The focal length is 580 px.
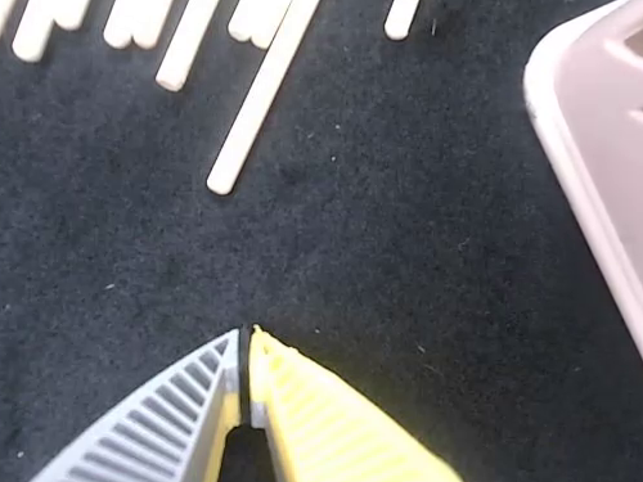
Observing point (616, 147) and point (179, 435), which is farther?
point (616, 147)

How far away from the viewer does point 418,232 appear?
0.16 metres

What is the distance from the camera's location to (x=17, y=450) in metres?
0.14

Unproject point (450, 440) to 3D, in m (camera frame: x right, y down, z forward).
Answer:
(0.035, 0.054, 0.159)

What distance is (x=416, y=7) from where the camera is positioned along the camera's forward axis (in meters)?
0.17

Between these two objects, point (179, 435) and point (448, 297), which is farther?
point (448, 297)

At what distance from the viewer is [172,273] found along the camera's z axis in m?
0.15

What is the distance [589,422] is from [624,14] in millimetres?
105

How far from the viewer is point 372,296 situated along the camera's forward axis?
15.7 centimetres

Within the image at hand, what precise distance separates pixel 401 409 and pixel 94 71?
0.12 m

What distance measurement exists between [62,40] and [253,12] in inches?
2.00

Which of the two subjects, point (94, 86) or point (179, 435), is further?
point (94, 86)

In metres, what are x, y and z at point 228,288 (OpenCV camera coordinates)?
(-0.024, 0.012, 0.151)

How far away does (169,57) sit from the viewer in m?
0.15

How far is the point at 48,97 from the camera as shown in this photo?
146 millimetres

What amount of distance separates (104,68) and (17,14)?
2.5cm

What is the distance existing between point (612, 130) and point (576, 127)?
0.01 m

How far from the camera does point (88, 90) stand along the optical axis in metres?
0.15

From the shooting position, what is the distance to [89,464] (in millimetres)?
86

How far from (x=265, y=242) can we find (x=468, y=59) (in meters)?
0.08

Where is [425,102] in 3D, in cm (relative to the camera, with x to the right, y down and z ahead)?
(2.8, -3.8, 16.5)
